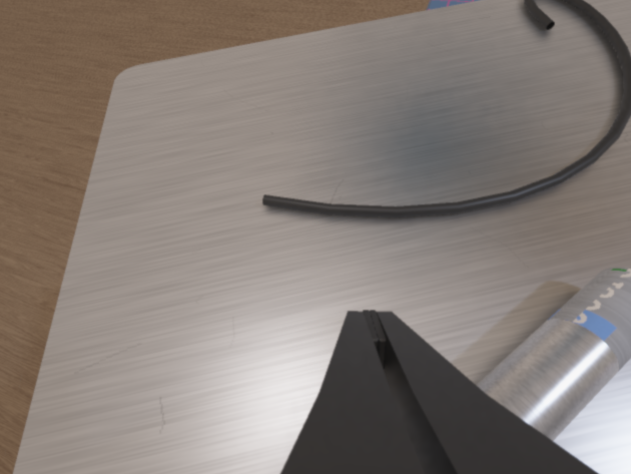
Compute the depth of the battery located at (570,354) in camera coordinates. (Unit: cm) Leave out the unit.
8.9
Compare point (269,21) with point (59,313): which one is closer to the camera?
point (59,313)
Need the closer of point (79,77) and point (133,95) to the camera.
point (133,95)
